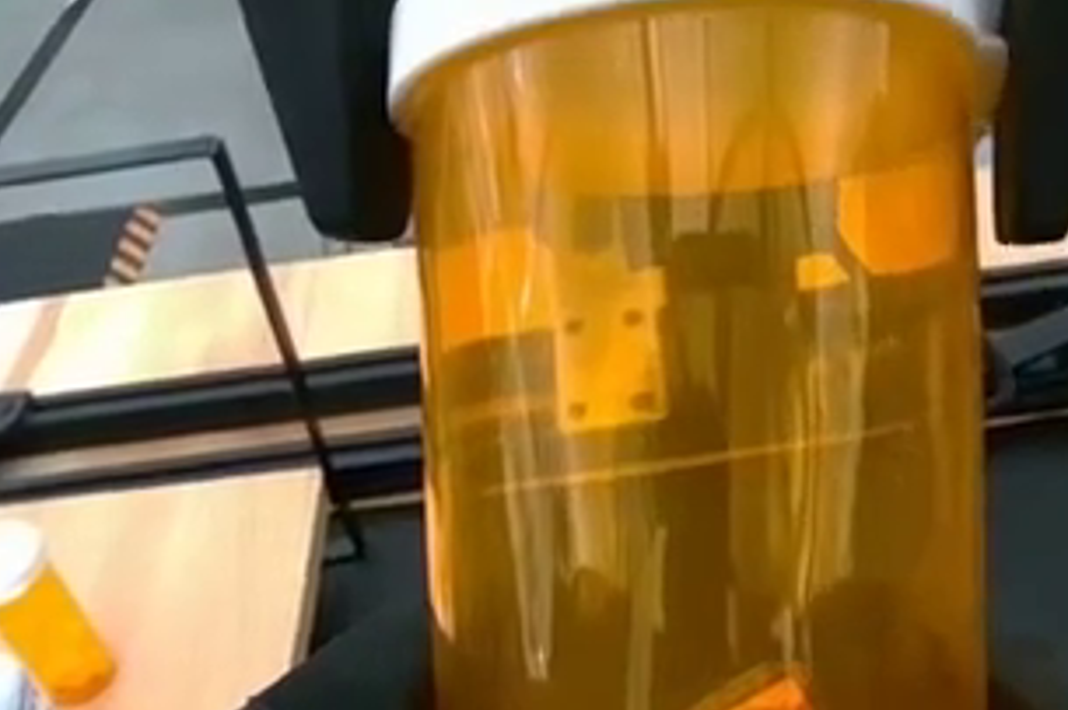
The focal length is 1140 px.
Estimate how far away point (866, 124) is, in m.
0.066
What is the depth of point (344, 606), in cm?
42.9
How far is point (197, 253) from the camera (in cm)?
217.6
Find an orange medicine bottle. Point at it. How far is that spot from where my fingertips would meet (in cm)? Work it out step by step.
Where the fingertips would meet: pixel (674, 632), depth ≈ 11.0 cm
Orange medicine bottle: pixel (702, 498), depth ≈ 6.7 cm
Ahead = object depth - fingertip depth = 6.7 - 11.0 = -4.3 cm
Right of the fingertips ≈ -0.2 cm
Down from the fingertips ≈ -1.5 cm
Total distance = sqrt(ahead^2 + right^2 + down^2) = sqrt((-4.3)^2 + (-0.2)^2 + (-1.5)^2) = 4.6 cm
